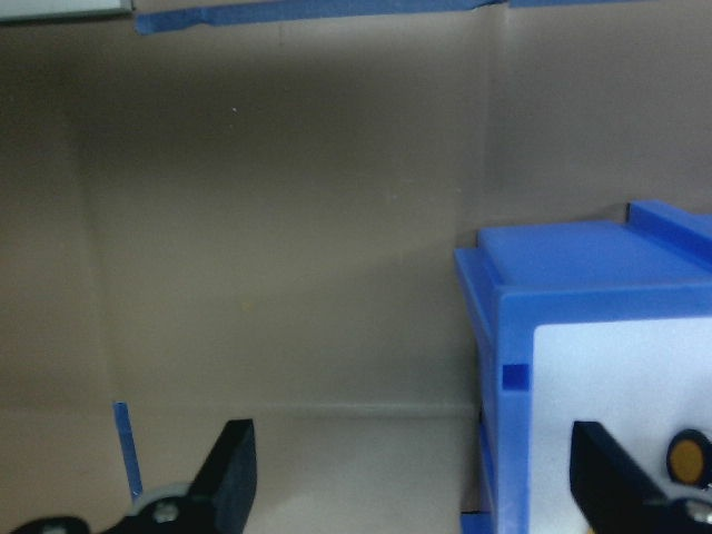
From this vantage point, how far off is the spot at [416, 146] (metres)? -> 0.282
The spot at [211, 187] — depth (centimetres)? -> 29.7
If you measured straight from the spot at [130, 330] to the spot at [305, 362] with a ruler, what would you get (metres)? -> 0.112
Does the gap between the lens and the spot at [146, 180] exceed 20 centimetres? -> Yes
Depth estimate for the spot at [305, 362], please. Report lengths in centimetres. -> 32.4
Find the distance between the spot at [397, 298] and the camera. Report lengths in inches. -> 12.1
